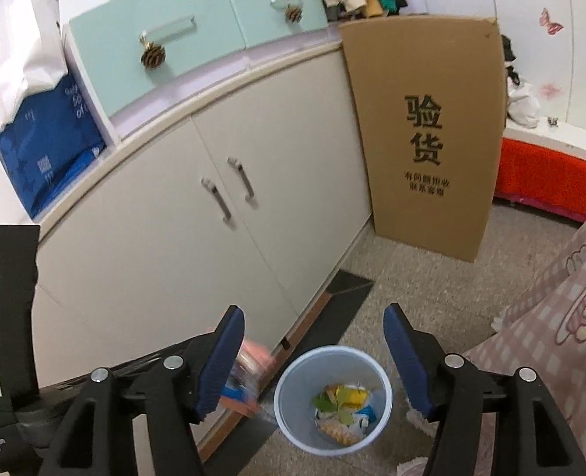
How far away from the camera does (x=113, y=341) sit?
0.382 meters

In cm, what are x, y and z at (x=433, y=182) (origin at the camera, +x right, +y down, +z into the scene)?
(43.2, -17.5, 74.4)

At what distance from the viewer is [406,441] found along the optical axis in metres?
0.521

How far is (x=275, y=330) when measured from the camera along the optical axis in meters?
0.763

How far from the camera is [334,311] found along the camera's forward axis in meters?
0.901

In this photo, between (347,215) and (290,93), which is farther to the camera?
(347,215)

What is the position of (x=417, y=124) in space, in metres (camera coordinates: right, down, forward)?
(0.340, -0.319, 0.648)

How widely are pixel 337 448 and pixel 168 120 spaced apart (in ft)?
2.627

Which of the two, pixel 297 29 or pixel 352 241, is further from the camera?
pixel 352 241

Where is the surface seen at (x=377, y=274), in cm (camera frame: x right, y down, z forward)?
(30.9, 13.4, 94.8)

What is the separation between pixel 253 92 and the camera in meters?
0.485

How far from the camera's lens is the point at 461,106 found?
52.9 centimetres

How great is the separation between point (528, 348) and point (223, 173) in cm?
52.0

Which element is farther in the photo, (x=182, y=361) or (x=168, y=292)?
(x=168, y=292)

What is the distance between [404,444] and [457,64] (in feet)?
3.205

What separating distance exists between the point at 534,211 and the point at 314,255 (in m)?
1.043

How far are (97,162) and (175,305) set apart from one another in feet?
0.988

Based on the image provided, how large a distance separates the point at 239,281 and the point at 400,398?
546 millimetres

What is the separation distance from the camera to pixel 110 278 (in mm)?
365

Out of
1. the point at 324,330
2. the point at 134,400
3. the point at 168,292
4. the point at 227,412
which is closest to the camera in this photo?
the point at 134,400

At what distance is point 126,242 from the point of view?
14.89 inches

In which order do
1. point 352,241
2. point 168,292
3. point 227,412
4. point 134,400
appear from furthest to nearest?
point 352,241 → point 227,412 → point 168,292 → point 134,400

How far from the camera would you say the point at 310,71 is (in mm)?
582
